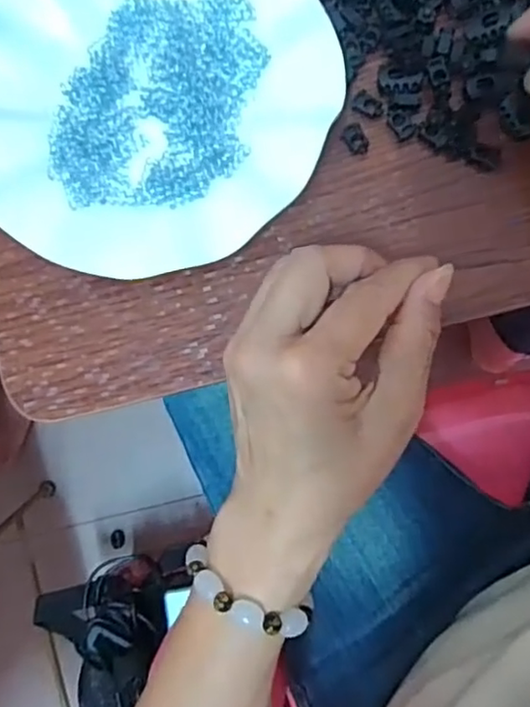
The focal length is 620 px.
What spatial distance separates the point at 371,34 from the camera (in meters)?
0.295

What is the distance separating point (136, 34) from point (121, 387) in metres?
0.179

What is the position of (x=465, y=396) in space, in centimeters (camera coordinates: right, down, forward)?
(17.0, 3.5, 52.2)

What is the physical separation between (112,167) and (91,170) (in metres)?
0.010

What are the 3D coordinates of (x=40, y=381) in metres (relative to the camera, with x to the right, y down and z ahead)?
(-0.113, 0.014, 0.314)

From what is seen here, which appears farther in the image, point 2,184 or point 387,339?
point 2,184

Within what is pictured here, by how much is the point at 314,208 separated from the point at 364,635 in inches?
10.48

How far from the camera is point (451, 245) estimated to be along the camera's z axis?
0.973 ft

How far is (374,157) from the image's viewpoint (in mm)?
300

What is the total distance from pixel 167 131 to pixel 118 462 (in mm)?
603

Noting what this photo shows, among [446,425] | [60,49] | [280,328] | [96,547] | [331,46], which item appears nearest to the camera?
[280,328]

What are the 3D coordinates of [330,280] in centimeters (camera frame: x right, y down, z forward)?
(2.6, -3.0, 24.5)

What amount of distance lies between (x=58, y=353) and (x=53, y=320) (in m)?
0.018

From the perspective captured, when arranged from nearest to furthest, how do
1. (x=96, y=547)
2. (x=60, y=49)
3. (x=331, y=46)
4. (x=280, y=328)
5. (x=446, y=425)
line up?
1. (x=280, y=328)
2. (x=331, y=46)
3. (x=60, y=49)
4. (x=446, y=425)
5. (x=96, y=547)

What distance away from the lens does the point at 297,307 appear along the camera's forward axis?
23.6 cm

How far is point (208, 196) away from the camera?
0.296 meters

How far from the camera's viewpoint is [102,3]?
1.010 feet

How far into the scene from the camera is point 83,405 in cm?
30.7

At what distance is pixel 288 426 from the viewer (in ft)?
0.750

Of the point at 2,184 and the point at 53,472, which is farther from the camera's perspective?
the point at 53,472

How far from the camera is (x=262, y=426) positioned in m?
0.234

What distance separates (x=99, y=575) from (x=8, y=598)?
0.279 metres

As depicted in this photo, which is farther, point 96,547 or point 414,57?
point 96,547
